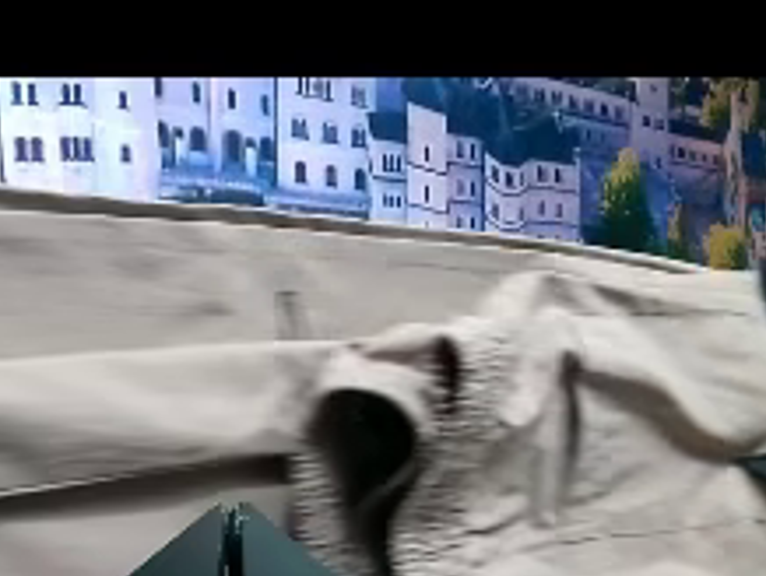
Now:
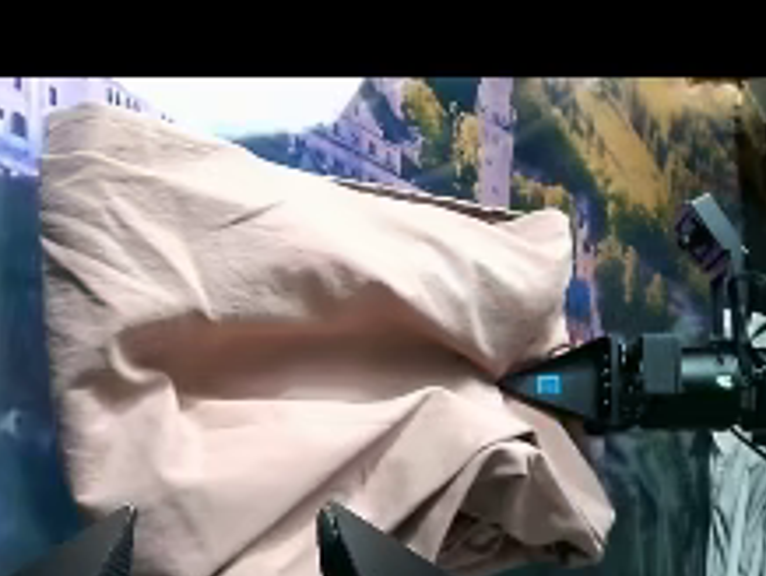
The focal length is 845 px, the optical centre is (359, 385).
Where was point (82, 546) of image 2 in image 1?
on the gripper
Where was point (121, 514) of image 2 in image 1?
on the gripper
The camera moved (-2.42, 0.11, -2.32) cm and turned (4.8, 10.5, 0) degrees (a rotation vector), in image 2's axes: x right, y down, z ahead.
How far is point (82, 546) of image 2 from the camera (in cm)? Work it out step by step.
Match in image 1: it moves with the camera, so can't triangulate
Depth: about 13.6 cm
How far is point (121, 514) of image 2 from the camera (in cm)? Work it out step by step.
Match in image 1: it moves with the camera, so can't triangulate
Depth: about 15.4 cm
